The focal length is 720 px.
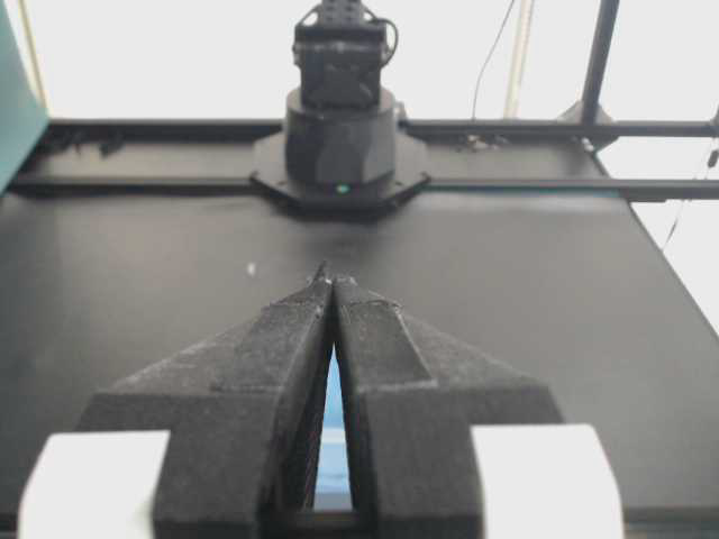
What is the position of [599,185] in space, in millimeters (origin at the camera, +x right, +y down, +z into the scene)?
(300, -94, 848)

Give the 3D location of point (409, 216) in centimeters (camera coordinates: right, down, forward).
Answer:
(6.9, -5.4, 78.7)

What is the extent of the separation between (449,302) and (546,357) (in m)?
0.102

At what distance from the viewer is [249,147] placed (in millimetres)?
962

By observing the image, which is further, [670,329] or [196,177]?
[196,177]

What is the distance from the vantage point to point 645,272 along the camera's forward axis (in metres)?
0.691

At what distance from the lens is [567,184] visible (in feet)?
2.782

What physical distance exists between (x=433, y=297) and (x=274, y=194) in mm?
253

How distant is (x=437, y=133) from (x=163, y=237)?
442 mm

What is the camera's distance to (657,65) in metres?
1.115

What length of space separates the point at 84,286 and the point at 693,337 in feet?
1.764

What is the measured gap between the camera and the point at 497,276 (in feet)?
2.230

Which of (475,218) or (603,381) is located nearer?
(603,381)

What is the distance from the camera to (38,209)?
792 mm

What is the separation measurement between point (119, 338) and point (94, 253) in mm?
156

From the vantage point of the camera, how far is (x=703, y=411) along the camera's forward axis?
523 millimetres

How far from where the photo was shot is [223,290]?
0.652 meters

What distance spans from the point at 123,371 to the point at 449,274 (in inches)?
12.15

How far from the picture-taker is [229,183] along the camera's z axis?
837 mm

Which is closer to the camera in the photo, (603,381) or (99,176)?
(603,381)

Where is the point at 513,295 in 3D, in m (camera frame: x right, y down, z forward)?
(0.152, 0.028, 0.650)
